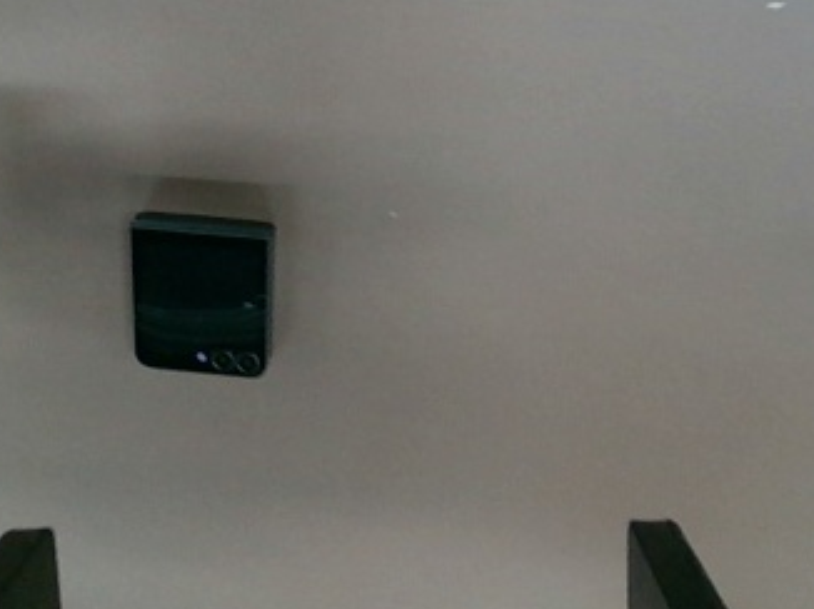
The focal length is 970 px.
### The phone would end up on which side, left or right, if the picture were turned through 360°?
Left

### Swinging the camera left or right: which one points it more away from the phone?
Right

